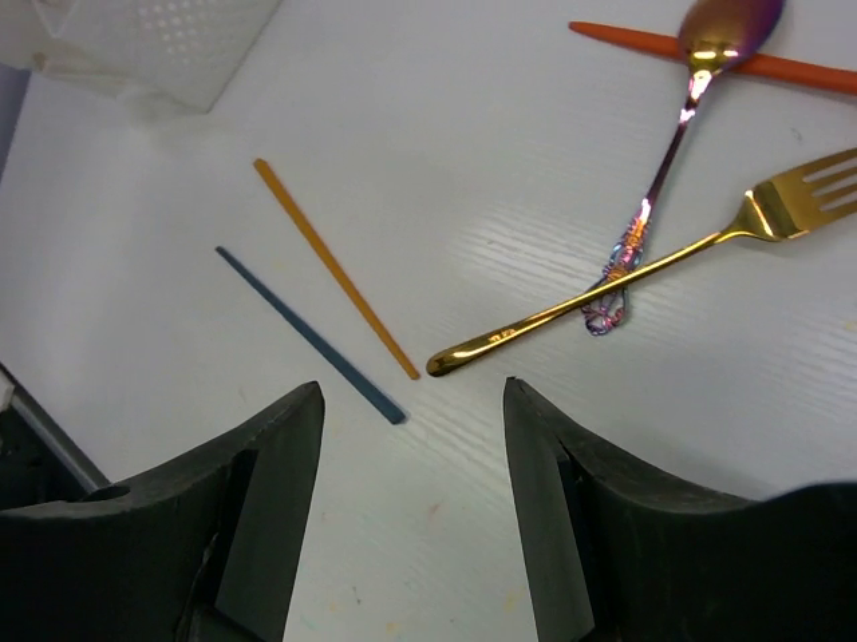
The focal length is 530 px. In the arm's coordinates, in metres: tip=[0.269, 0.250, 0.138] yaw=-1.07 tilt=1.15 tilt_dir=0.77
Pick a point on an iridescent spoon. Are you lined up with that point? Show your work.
Iridescent spoon: pixel (721, 34)
Where the gripper would land if lowered vertically: (544, 406)
Gap right in the image ≈ 0.088 m
Gap up in the image ≈ 0.139 m
Image right, in the arm's axes = (cos(yaw), sin(yaw)) = (cos(-1.07), sin(-1.07)) = (0.480, -0.877)
Image up, in the arm's axes = (-sin(yaw), cos(yaw)) = (0.877, 0.480)
Move = gap right × image right + gap up × image up = 0.088 × (0.480, -0.877) + 0.139 × (0.877, 0.480) = (0.164, -0.010) m
New position = tip + move = (0.269, 0.250) + (0.164, -0.010) = (0.433, 0.240) m
Distance to move = √(0.164² + (-0.010)²) = 0.164 m
Lined up (within 0.02 m)? 0.164 ≥ 0.02, so no
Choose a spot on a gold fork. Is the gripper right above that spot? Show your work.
Gold fork: pixel (793, 203)
Where the gripper would land if lowered vertically: (544, 406)
Gap right in the image ≈ 0.102 m
Gap up in the image ≈ 0.067 m
Image right, in the arm's axes = (cos(yaw), sin(yaw)) = (cos(-1.07), sin(-1.07)) = (0.480, -0.877)
Image up, in the arm's axes = (-sin(yaw), cos(yaw)) = (0.877, 0.480)
Move = gap right × image right + gap up × image up = 0.102 × (0.480, -0.877) + 0.067 × (0.877, 0.480) = (0.108, -0.057) m
New position = tip + move = (0.269, 0.250) + (0.108, -0.057) = (0.377, 0.193) m
Distance to move = √(0.108² + (-0.057)²) = 0.122 m
Lined up (within 0.02 m)? 0.122 ≥ 0.02, so no
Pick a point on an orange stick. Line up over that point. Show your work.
Orange stick: pixel (263, 167)
Where the gripper would land if lowered vertically: (544, 406)
Gap right in the image ≈ -0.174 m
Gap up in the image ≈ 0.158 m
Image right, in the arm's axes = (cos(yaw), sin(yaw)) = (cos(-1.07), sin(-1.07)) = (0.480, -0.877)
Image up, in the arm's axes = (-sin(yaw), cos(yaw)) = (0.877, 0.480)
Move = gap right × image right + gap up × image up = -0.174 × (0.480, -0.877) + 0.158 × (0.877, 0.480) = (0.055, 0.228) m
New position = tip + move = (0.269, 0.250) + (0.055, 0.228) = (0.324, 0.478) m
Distance to move = √(0.055² + 0.228²) = 0.235 m
Lined up before the move (within 0.02 m)? 0.235 ≥ 0.02, so no
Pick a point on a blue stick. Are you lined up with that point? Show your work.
Blue stick: pixel (376, 397)
Where the gripper would land if lowered vertically: (544, 406)
Gap right in the image ≈ -0.091 m
Gap up in the image ≈ 0.007 m
Image right, in the arm's axes = (cos(yaw), sin(yaw)) = (cos(-1.07), sin(-1.07)) = (0.480, -0.877)
Image up, in the arm's axes = (-sin(yaw), cos(yaw)) = (0.877, 0.480)
Move = gap right × image right + gap up × image up = -0.091 × (0.480, -0.877) + 0.007 × (0.877, 0.480) = (-0.038, 0.083) m
New position = tip + move = (0.269, 0.250) + (-0.038, 0.083) = (0.231, 0.333) m
Distance to move = √((-0.038)² + 0.083²) = 0.091 m
Lined up (within 0.02 m)? 0.091 ≥ 0.02, so no
